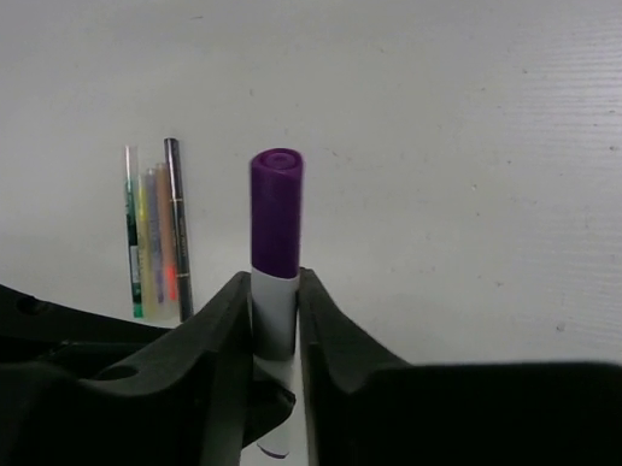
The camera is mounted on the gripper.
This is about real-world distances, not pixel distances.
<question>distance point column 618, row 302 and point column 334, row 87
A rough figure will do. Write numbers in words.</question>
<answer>Nineteen centimetres.</answer>
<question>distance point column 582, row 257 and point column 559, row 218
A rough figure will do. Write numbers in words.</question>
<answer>Two centimetres.</answer>
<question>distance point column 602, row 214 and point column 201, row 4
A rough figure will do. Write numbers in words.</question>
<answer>Thirty centimetres.</answer>
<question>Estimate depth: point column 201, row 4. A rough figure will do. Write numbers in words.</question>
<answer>Thirty-five centimetres.</answer>
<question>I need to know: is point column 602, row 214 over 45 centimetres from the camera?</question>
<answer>No.</answer>
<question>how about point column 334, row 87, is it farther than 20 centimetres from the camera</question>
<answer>Yes.</answer>
